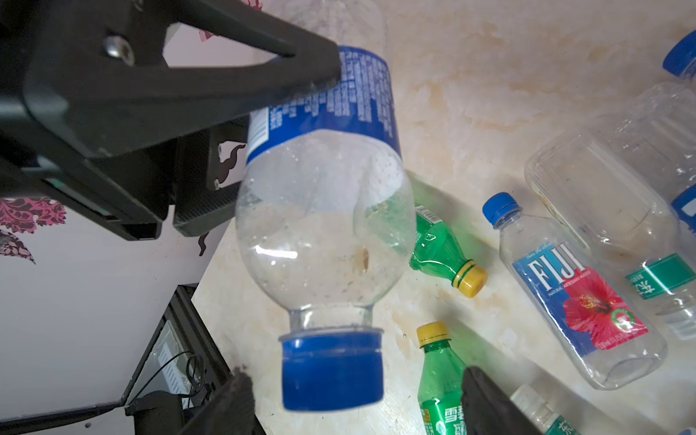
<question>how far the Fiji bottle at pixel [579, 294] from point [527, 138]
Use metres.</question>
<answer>~0.17 m</answer>
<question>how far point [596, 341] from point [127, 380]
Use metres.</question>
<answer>~0.86 m</answer>
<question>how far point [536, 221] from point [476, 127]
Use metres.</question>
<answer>~0.15 m</answer>
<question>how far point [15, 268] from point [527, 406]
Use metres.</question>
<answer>~0.72 m</answer>
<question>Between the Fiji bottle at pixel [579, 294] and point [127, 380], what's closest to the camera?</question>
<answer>the Fiji bottle at pixel [579, 294]</answer>
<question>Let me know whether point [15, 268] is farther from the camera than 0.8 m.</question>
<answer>nope</answer>
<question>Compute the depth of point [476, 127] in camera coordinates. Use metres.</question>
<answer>~0.36 m</answer>
